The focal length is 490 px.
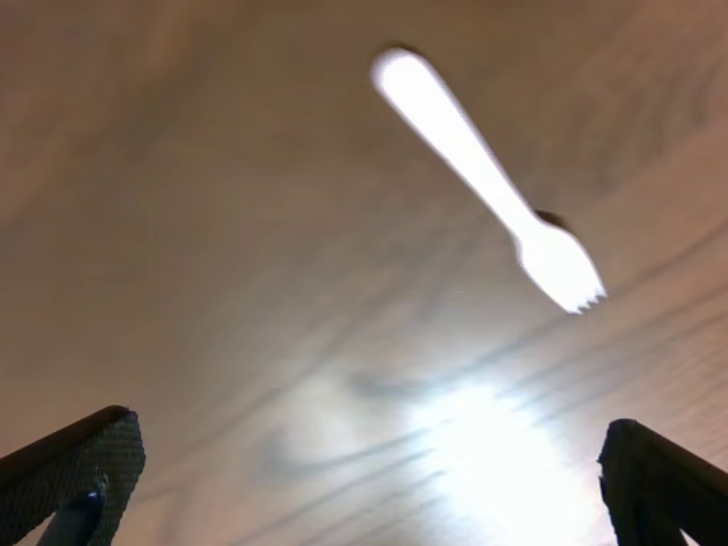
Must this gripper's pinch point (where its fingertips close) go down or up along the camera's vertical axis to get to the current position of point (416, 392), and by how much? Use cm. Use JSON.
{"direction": "down", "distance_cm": 3.1}

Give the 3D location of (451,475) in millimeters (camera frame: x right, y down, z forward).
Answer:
(50, 117, 284)

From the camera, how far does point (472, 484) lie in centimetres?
28.5

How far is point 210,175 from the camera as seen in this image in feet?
0.796

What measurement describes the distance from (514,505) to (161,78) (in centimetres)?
29.9

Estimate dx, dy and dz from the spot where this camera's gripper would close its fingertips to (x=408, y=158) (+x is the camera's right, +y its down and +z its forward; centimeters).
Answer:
(2.1, -8.9, 14.2)

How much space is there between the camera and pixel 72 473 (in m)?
0.076

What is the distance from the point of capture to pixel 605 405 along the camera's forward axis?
0.268 m

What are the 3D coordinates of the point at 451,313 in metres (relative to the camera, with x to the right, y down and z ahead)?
(0.046, 0.021, 0.257)

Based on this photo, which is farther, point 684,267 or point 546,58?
point 684,267

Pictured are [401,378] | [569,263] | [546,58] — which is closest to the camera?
[546,58]

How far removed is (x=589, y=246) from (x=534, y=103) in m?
0.075

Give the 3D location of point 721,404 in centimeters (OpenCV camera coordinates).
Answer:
(19.5, 7.2, 26.5)

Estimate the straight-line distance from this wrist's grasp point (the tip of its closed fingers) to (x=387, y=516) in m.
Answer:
0.228

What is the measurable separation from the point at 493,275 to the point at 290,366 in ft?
0.389

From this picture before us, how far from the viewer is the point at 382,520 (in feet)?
0.966

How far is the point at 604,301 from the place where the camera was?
0.827 ft

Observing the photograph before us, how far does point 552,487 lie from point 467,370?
0.299 feet

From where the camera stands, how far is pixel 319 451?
0.283 m

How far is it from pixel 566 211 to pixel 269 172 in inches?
5.78

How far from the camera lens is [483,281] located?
0.825ft

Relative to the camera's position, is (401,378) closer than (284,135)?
No

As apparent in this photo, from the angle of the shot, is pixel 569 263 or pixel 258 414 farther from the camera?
pixel 258 414

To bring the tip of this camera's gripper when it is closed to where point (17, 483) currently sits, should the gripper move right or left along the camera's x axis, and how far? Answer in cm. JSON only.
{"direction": "left", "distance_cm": 4.9}

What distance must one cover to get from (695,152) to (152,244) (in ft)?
0.888

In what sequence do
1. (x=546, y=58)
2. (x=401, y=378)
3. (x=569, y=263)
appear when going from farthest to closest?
(x=401, y=378) > (x=569, y=263) > (x=546, y=58)

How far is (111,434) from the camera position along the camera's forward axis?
8.8cm
